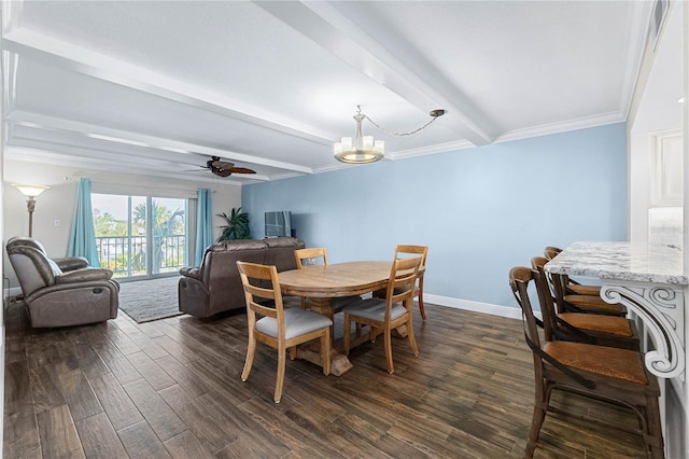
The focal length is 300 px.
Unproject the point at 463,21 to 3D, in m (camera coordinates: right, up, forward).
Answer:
(0.69, 1.21, 1.75)

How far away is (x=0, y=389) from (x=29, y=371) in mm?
880

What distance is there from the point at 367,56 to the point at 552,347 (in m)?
1.89

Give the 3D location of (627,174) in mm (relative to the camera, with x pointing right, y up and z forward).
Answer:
(2892, 567, 3086)

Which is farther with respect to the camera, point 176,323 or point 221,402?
point 176,323

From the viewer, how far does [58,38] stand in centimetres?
189

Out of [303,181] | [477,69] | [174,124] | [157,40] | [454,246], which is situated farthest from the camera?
[303,181]

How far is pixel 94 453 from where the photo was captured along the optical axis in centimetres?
158

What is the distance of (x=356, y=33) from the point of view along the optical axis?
69.9 inches

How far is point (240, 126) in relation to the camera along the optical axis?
3.65 m

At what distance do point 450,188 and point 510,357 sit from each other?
237 cm

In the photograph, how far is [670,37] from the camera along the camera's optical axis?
143 centimetres

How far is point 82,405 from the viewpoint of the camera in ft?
6.48

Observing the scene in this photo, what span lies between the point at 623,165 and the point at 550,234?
0.97 meters

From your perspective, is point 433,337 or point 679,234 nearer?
point 679,234

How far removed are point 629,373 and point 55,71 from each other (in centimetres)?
395

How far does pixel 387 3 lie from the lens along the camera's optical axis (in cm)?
162

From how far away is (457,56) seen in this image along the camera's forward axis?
2.12 meters

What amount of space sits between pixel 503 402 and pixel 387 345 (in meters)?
0.86

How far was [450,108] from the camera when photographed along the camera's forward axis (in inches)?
108

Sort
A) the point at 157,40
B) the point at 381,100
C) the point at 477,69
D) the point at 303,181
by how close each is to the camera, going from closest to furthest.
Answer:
the point at 157,40, the point at 477,69, the point at 381,100, the point at 303,181

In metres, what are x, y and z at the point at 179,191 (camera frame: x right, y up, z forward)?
(-3.79, 0.88, 6.92)

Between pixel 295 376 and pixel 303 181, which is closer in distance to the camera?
pixel 295 376
